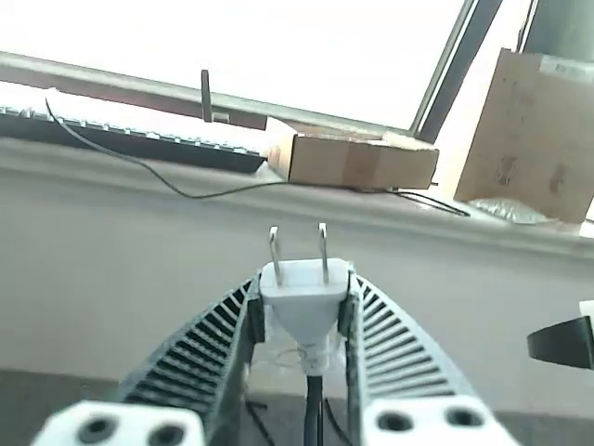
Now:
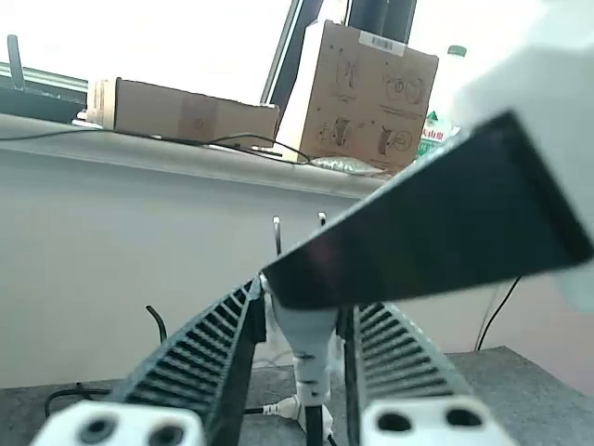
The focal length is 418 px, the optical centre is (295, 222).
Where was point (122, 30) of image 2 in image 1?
[291, 65]
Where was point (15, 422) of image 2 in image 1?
hidden
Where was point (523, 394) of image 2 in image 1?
out of view
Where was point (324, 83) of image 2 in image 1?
[492, 120]
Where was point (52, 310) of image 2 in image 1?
hidden
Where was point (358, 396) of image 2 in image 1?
on the gripper
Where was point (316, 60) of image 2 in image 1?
[485, 99]
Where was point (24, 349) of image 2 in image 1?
hidden
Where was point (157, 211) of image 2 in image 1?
[317, 251]
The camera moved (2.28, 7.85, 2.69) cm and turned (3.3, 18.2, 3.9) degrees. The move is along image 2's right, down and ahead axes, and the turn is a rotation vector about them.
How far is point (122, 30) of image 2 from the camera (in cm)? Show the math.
Match in image 1: (291, 65)
Lens distortion: small
Without the rotation = (291, 65) rotated by (-3.3, -18.2, -3.9) degrees = (144, 89)
Shift in y = 89 - 30 = 59 px
Pixels from centre = 89 - 222 = -133 px
Depth = (focal length * move down - pixels from centre * move ahead) / shift = (418 * 7.85 - (-133) * 2.69) / 59 = (3281.3 - (-357.77)) / 59 = 3639.07 / 59 = 61.7 cm
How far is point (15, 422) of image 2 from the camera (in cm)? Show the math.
Match in image 1: hidden, so can't triangulate
Depth ~ 39.9 cm
